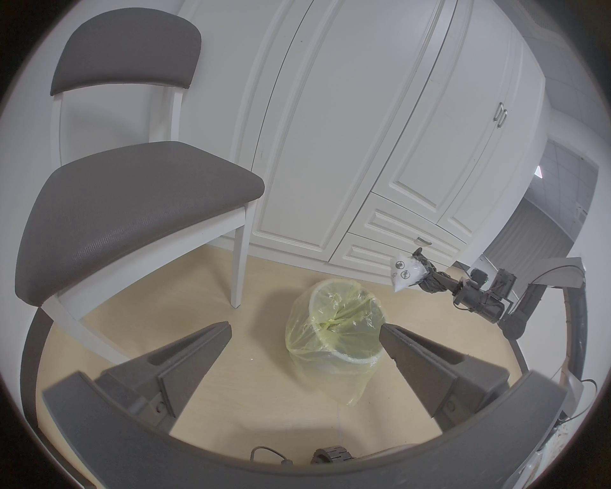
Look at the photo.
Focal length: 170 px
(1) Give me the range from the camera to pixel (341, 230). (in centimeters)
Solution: 64.2 cm.
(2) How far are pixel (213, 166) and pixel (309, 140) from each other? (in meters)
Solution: Close to 0.298 m.
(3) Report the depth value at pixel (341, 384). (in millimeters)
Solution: Depth: 284 mm.
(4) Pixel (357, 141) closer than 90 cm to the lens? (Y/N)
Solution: Y.
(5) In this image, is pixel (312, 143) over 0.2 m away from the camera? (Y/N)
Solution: Y.
